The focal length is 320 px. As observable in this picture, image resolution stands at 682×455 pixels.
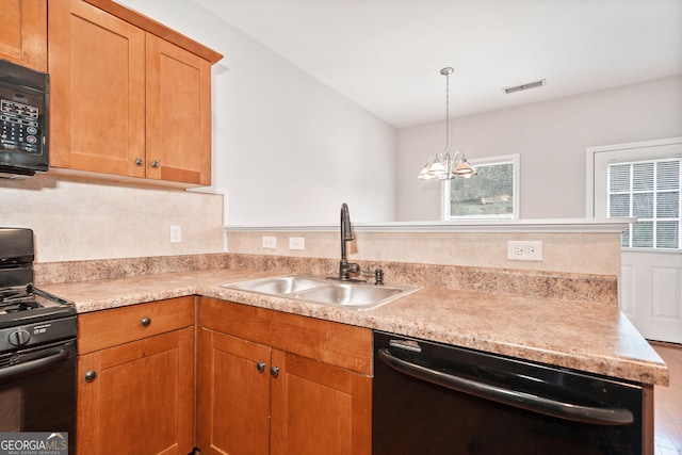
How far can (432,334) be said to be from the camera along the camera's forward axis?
90cm

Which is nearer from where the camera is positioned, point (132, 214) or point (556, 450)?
point (556, 450)

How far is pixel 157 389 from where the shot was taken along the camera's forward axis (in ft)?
4.51

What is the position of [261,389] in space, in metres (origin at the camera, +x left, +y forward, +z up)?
(0.31, 1.28, -0.64)

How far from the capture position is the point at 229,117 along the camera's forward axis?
243 centimetres

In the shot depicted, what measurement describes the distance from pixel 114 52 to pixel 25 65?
1.16ft

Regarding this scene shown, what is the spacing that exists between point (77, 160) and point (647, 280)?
16.1 ft

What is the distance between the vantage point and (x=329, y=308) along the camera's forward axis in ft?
3.61

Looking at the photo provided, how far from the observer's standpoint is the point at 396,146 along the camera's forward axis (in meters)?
5.32

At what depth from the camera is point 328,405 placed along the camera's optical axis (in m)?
1.10

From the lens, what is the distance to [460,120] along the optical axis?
186 inches

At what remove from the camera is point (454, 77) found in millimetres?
3514

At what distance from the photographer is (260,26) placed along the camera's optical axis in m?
2.56

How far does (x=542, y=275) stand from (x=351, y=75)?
293 centimetres

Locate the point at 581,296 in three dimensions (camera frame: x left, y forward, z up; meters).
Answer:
(-0.89, 1.20, -0.26)

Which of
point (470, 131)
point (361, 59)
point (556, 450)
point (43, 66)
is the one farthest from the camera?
point (470, 131)

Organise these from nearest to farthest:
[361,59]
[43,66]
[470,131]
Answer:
[43,66] < [361,59] < [470,131]

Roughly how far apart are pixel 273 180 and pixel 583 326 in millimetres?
2439

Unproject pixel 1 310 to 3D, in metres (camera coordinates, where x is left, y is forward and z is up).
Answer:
(1.12, 1.07, -0.27)

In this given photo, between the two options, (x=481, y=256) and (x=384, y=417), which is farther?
(x=481, y=256)

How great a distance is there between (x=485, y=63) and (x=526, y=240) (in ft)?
8.60

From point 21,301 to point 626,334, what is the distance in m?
1.96

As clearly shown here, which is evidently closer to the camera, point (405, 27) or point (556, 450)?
point (556, 450)
